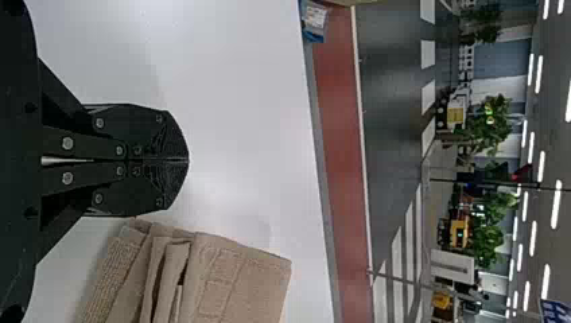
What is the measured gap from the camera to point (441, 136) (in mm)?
7999

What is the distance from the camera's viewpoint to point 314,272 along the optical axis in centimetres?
49.1

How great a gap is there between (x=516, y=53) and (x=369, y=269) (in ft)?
43.521

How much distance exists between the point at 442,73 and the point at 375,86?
683.9 centimetres

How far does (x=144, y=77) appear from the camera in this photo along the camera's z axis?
0.239 meters

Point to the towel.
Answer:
(236, 279)

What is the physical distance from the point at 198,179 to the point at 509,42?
15683 mm

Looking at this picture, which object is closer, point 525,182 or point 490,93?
point 525,182

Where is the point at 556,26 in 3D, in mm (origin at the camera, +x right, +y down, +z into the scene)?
(7559, -3743, 8080)

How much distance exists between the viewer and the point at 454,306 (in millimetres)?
7782

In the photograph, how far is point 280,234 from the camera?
40.7cm

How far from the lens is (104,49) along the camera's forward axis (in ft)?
0.695

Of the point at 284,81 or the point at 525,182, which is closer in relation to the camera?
the point at 284,81

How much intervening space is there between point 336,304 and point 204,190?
9.204 feet

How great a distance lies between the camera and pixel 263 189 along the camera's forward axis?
0.372 m

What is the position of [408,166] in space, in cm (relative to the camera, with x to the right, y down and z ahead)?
(223.9, 10.8, 529.5)

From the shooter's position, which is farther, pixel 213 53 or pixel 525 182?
pixel 525 182

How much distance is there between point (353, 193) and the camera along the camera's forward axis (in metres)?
2.975
